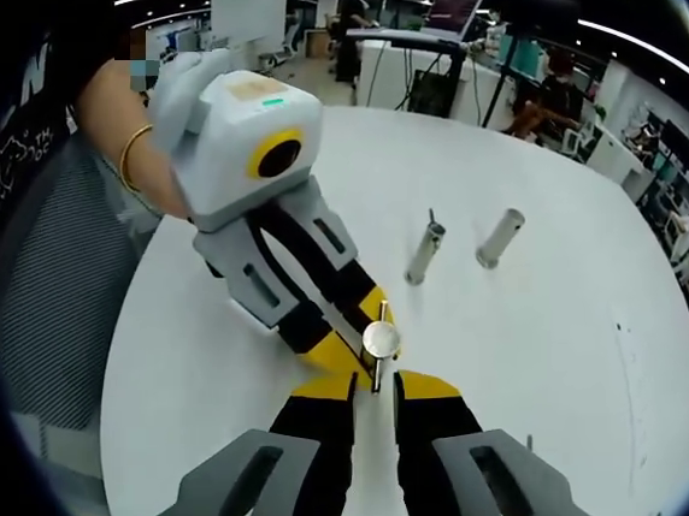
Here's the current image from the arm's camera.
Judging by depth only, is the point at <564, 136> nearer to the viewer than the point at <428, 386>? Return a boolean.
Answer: false
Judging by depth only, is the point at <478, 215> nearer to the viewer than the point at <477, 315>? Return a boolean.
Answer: false
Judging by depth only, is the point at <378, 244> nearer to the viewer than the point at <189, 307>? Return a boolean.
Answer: false
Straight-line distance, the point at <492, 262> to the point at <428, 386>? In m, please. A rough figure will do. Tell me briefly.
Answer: Close to 0.19m.
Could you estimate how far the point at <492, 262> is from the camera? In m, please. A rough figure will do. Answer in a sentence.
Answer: I'd estimate 0.23m.
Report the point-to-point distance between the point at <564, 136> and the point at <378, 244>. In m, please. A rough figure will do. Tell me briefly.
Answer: Around 2.49m, point to point.
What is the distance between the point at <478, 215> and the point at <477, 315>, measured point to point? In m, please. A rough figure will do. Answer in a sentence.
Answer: They're about 0.14m apart.
